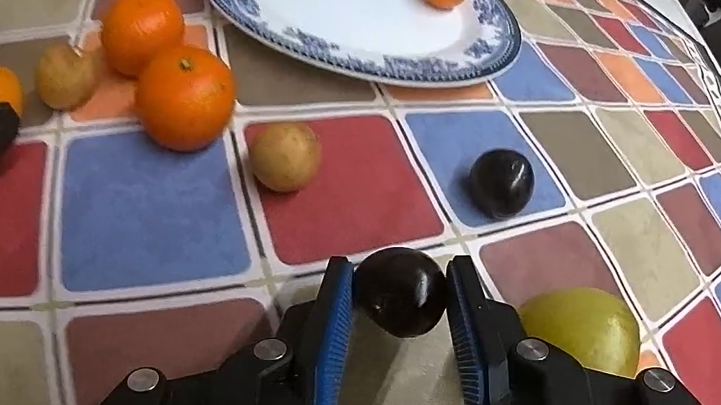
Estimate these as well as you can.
If I want to set a napkin beside the dark fruit at (398, 284) on the side facing the small orange at (185, 90), which side of the dark fruit at (398, 284) is that in the image, left or right?
A: left
B: right
A
Is the x-value of the small orange at (185, 90) larger than that of the dark fruit at (398, 284) in the image?
A: no
B: yes
A
If the photo is rotated 90 degrees clockwise, which ends up farther left: the small orange at (185, 90) or the dark fruit at (398, 284)?
A: the dark fruit
B: the small orange
A
